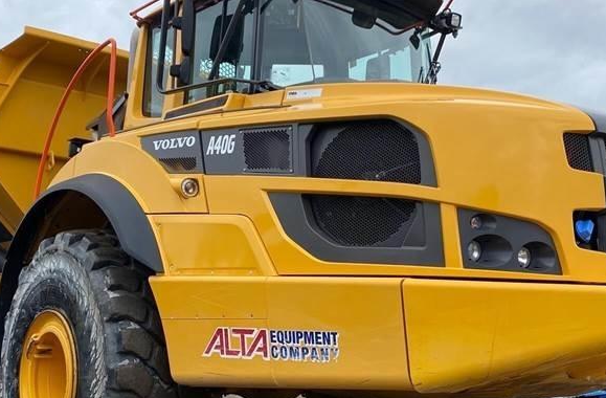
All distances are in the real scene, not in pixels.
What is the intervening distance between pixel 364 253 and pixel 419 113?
1.86 ft

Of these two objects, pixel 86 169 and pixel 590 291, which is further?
pixel 86 169

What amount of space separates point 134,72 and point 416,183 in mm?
2237

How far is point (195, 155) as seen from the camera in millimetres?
3772

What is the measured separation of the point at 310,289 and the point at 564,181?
1018mm

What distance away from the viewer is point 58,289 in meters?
4.21

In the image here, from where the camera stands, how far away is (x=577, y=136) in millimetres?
3179

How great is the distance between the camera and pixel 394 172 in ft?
10.5

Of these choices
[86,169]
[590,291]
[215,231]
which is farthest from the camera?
[86,169]

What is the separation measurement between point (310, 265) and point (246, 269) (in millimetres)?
309

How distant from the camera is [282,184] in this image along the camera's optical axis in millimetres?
3351

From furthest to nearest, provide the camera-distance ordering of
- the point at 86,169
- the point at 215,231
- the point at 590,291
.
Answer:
the point at 86,169, the point at 215,231, the point at 590,291

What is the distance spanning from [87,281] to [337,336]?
1.51 m

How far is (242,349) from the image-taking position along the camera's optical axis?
3.33 m

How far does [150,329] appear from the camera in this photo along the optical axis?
12.6 feet

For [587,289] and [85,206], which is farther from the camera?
[85,206]

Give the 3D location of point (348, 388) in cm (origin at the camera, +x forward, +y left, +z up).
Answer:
(309, -17, -71)

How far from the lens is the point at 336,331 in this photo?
3065 millimetres

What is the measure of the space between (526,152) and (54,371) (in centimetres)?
284

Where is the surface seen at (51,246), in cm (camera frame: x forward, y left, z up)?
(443, 136, -26)

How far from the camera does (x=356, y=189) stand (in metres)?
3.21

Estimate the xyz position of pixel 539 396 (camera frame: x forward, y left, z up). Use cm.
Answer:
(389, -111, -93)
